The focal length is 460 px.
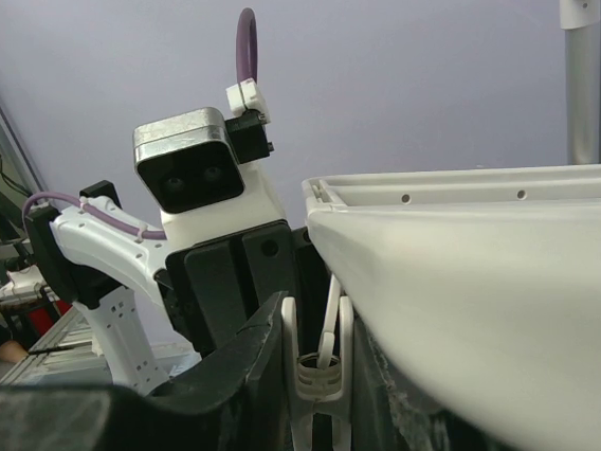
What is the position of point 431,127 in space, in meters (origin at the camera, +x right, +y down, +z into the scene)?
(0.226, -0.169, 0.785)

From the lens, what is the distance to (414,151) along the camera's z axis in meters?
0.81

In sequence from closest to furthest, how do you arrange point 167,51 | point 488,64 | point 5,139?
1. point 488,64
2. point 167,51
3. point 5,139

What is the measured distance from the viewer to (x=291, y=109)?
809 mm

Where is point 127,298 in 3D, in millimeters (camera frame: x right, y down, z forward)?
(-216, 91, 580)

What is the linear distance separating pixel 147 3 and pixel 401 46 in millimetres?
424

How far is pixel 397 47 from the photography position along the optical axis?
0.74m

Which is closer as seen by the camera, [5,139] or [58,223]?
[58,223]

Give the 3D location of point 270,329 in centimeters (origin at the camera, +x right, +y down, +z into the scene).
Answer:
(-0.7, 2.4, 10.6)

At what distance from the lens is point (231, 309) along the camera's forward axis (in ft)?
0.68

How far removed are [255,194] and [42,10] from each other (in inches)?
31.20

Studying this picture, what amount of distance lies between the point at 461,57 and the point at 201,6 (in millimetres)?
433

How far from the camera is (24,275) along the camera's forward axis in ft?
4.92

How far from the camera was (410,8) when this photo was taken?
72.0 centimetres

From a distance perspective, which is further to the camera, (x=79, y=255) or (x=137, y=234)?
(x=79, y=255)

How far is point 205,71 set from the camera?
2.645ft

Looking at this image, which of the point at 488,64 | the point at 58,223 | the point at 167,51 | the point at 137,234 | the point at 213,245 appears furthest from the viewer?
the point at 167,51

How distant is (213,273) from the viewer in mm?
208

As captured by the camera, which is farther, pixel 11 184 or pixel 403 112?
pixel 11 184

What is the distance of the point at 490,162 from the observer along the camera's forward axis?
2.604 ft

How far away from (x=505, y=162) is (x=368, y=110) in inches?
10.13

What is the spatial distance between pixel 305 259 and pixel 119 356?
451 millimetres

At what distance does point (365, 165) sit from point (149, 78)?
411mm
